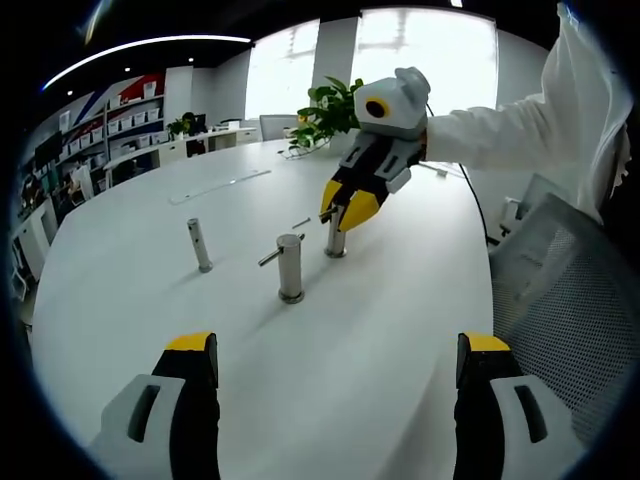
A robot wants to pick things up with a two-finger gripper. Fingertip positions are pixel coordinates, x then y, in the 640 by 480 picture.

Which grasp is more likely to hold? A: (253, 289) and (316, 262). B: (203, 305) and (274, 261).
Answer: A

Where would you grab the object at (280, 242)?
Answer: [[246, 291], [316, 255]]

